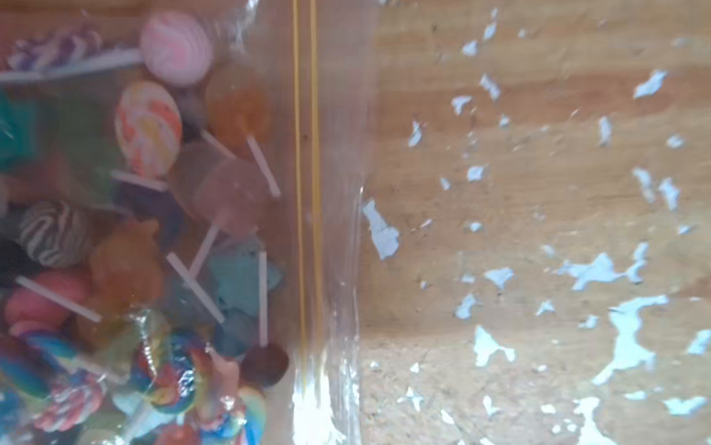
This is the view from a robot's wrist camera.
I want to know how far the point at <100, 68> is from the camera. It's about 0.149m away.
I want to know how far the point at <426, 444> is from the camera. It's about 0.161m away.
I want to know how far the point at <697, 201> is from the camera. It's about 0.155m away.
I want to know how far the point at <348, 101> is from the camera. It's about 0.152m away.
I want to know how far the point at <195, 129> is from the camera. It's about 0.151m away.
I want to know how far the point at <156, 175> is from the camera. It's about 0.151m away.
